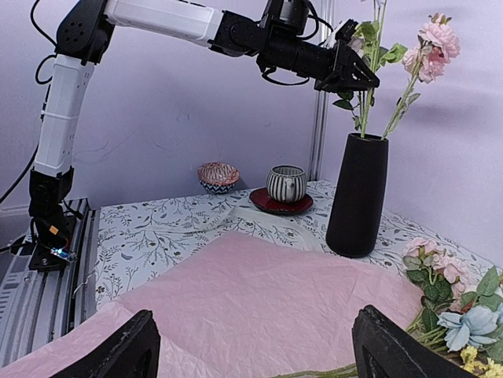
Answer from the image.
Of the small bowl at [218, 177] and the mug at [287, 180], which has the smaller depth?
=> The mug is closest.
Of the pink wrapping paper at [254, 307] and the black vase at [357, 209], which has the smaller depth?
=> The pink wrapping paper is closest.
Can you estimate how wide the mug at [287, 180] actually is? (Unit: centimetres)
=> Close to 9.4 centimeters.
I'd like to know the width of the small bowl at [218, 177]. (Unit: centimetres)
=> About 10.8 centimeters across.
